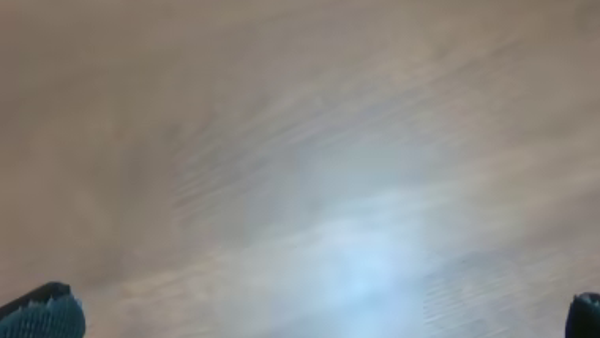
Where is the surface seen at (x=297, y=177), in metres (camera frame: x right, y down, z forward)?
(-0.002, 0.007, 0.437)

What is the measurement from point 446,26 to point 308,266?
269 millimetres

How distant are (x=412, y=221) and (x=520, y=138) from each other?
0.128 m

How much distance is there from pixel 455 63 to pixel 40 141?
14.99 inches

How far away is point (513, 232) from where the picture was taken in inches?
16.41

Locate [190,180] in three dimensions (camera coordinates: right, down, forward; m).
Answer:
(-0.092, 0.009, 0.438)

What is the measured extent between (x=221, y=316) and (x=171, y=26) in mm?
276

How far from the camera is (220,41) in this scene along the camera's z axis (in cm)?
48.7

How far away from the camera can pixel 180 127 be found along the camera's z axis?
17.94 inches

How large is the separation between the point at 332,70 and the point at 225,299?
0.730ft

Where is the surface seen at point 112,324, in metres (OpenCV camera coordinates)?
(-0.139, 0.115, 0.397)

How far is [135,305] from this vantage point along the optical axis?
40.2cm

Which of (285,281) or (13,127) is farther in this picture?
(13,127)

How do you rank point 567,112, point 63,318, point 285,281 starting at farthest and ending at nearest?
point 567,112 → point 285,281 → point 63,318

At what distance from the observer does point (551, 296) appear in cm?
39.8

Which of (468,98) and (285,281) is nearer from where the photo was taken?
(285,281)

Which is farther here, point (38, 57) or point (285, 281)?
point (38, 57)

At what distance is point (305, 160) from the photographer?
44.3 cm

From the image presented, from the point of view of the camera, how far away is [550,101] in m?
0.460

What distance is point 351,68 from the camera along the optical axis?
1.560ft

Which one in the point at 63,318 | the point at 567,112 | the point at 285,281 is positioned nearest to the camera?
the point at 63,318

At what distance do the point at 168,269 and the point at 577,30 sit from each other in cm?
44.3

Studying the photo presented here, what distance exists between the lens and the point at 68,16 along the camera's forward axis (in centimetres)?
50.1
